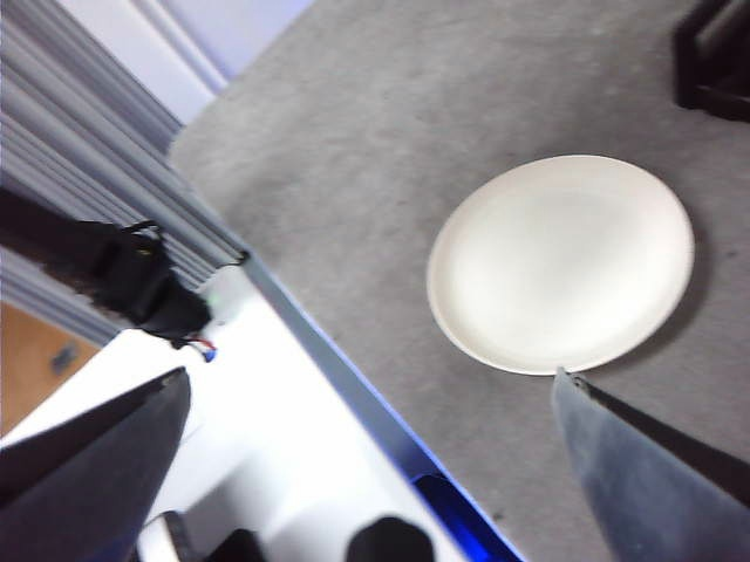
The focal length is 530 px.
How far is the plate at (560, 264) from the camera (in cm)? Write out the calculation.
True size ≈ 20.6 cm
Opposite edges: (428, 265), (691, 265)
Apparent size = 691 − 428 = 263 px
Depth = focal length × true size / apparent size = 530 × 20.6 / 263 = 41.5 cm
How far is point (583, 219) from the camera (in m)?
0.45
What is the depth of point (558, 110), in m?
0.52
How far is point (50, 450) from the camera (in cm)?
8.5
